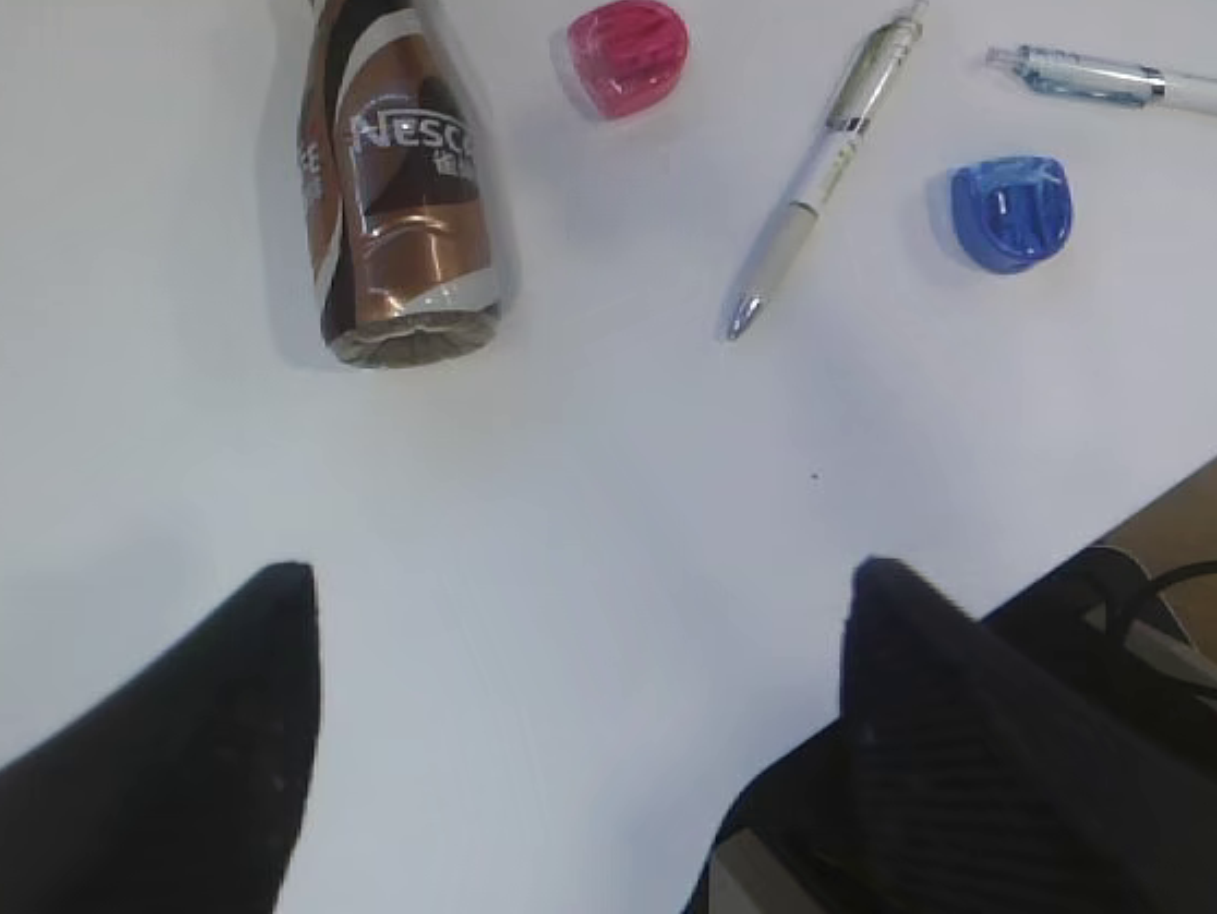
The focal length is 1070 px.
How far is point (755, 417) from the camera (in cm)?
37.7
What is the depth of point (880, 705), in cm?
10.7
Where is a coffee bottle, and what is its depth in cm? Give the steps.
Position in the image: (395, 217)
Opposite edges: (300, 133), (462, 108)
Apparent size = √((462 - 300)² + (133 - 108)²) = 164 px
True size ≈ 5.3 cm
Depth = focal length × true size / apparent size = 1070 × 5.3 / 164 = 34.6 cm
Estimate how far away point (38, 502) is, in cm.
36.4
